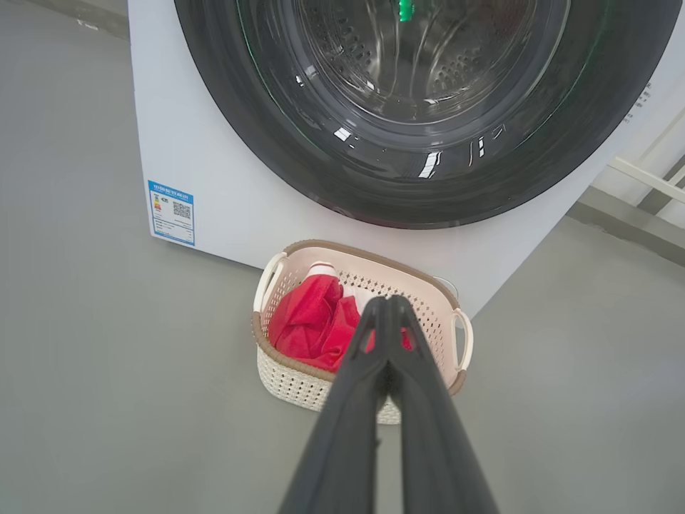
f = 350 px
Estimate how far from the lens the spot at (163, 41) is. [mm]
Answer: 404
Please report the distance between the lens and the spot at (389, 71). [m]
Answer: 0.423
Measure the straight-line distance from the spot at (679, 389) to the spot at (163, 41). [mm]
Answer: 1201
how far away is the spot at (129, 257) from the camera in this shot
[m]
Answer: 0.607
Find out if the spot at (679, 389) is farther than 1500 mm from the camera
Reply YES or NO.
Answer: NO
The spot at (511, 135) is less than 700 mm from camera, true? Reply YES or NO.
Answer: YES
